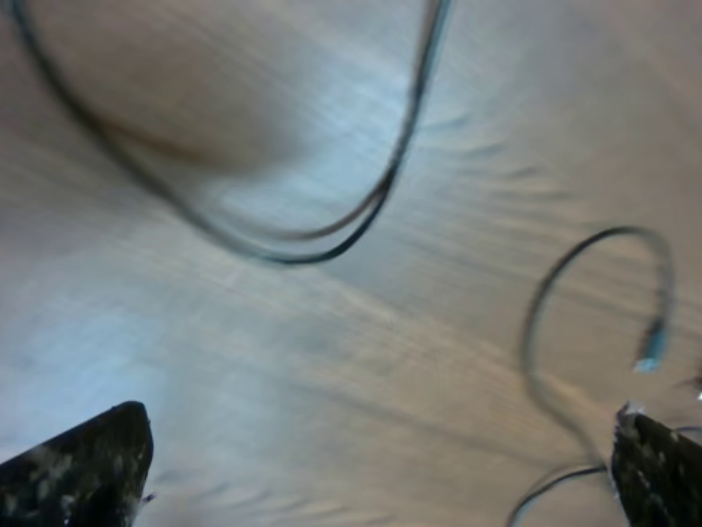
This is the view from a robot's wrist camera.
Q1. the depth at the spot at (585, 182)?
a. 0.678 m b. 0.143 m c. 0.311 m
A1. c

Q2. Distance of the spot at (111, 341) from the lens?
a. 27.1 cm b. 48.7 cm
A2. a

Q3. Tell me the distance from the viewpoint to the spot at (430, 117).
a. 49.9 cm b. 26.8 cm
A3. b

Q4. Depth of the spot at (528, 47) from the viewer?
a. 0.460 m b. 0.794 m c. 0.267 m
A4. c

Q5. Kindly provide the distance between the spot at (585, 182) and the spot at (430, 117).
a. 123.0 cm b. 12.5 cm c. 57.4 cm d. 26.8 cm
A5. b

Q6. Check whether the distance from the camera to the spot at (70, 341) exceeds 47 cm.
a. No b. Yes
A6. a

